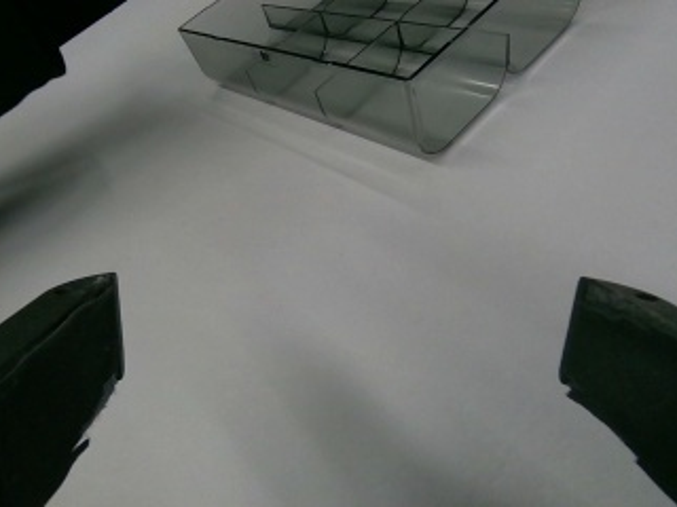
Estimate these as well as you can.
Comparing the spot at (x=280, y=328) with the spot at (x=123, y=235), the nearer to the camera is the spot at (x=280, y=328).
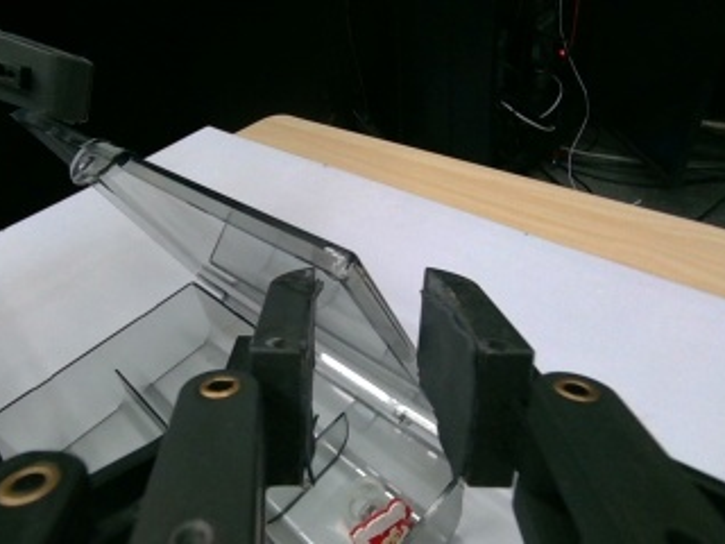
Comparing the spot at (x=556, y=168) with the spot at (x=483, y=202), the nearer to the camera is the spot at (x=483, y=202).
